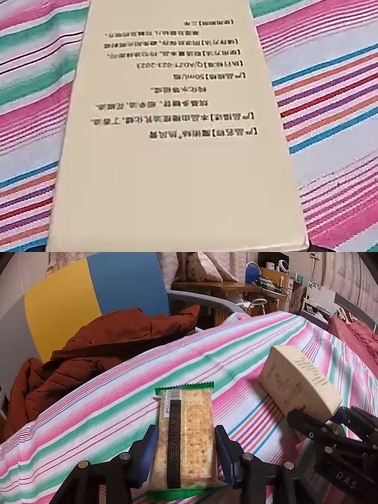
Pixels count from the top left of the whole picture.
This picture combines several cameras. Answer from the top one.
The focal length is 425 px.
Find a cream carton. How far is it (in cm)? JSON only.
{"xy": [176, 128], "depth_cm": 9.5}
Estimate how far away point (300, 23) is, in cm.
19.4
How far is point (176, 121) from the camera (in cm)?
9.6
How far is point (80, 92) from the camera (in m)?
0.104
